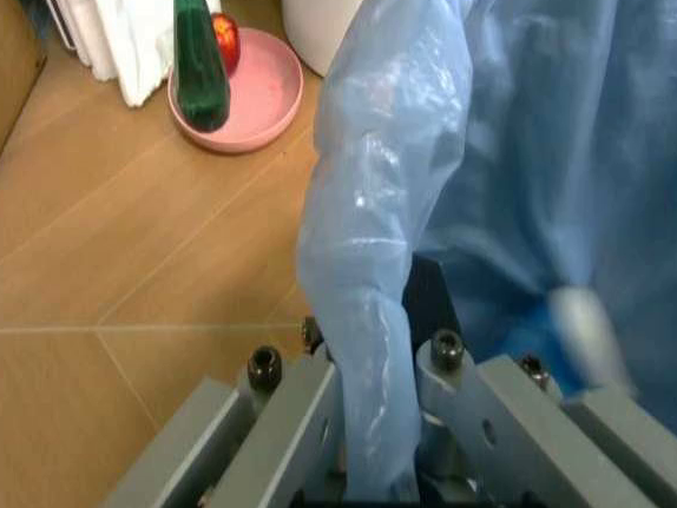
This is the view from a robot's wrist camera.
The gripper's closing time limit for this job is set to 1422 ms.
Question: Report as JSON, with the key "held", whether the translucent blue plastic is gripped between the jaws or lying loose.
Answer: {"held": "gripped between the jaws"}

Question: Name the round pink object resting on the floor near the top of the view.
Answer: It is a shallow pink dish or bowl.

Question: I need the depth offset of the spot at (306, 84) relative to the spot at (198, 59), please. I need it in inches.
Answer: about 5.2 inches

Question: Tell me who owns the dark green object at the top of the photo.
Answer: The photo can't show who owns the dark green object, so I can't tell.

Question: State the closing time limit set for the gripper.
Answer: 1422 ms

